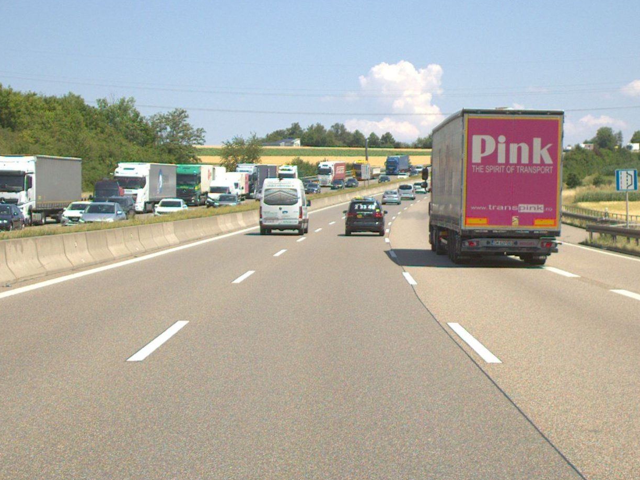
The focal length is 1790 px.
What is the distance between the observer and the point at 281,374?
646 inches

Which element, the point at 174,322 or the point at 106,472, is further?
the point at 174,322

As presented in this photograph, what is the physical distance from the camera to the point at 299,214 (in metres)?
78.6

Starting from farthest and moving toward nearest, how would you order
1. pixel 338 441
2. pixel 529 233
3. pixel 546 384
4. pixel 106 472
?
1. pixel 529 233
2. pixel 546 384
3. pixel 338 441
4. pixel 106 472

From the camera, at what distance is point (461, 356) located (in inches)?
735

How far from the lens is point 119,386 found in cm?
1513

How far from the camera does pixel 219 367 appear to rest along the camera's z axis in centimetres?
1704

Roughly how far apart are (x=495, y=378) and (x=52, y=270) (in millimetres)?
21667

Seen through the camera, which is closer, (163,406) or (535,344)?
(163,406)

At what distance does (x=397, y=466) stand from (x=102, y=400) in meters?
4.02

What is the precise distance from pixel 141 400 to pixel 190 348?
5.10 m

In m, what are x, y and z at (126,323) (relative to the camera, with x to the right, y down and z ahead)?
(-2.49, 1.07, 23.06)

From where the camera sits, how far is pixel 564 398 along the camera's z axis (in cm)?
1460

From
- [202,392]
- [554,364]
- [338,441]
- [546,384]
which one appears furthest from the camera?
[554,364]

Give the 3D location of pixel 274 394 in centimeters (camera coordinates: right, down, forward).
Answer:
(-38, 126, 1471)

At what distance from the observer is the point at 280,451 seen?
11177mm

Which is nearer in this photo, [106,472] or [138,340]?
[106,472]

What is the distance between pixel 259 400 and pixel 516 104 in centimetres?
3075

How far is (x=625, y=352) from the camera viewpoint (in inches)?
759

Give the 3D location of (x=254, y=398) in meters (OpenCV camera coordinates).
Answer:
(-0.53, 1.26, 14.33)

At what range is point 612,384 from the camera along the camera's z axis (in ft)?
51.6

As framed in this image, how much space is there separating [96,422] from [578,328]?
11691 mm

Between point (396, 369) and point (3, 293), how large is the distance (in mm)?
13680
